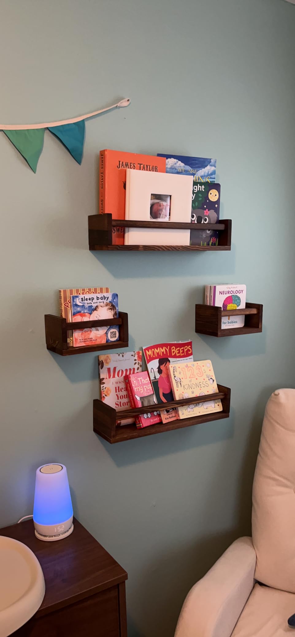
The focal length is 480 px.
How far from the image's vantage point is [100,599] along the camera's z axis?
4.01ft

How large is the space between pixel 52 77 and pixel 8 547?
4.35 ft

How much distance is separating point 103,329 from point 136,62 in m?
0.87

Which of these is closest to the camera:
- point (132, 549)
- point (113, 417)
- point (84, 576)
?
point (84, 576)

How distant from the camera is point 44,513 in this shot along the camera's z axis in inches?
54.1

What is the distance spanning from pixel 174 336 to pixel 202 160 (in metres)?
0.63

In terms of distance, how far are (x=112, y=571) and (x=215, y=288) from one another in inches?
38.4

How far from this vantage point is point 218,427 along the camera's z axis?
196 cm

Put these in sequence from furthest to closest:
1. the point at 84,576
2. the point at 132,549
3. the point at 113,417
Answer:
the point at 132,549
the point at 113,417
the point at 84,576

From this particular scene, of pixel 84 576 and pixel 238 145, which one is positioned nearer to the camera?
pixel 84 576

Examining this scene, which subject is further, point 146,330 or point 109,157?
point 146,330

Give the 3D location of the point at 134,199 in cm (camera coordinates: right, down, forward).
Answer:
(-4, -36, 145)

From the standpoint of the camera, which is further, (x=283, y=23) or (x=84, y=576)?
(x=283, y=23)

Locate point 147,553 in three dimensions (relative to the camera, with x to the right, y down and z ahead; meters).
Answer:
(0.00, 0.88, 1.78)

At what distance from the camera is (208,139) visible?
1.76 m

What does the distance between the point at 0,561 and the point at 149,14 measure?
169 cm

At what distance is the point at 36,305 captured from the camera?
4.72 feet

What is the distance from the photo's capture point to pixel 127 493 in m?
1.71

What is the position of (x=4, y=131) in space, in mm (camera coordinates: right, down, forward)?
(-396, -517, 1318)

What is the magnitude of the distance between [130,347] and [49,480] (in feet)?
1.70

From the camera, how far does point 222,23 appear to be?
1734 mm

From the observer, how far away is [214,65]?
68.2 inches

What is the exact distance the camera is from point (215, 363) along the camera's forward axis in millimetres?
1903
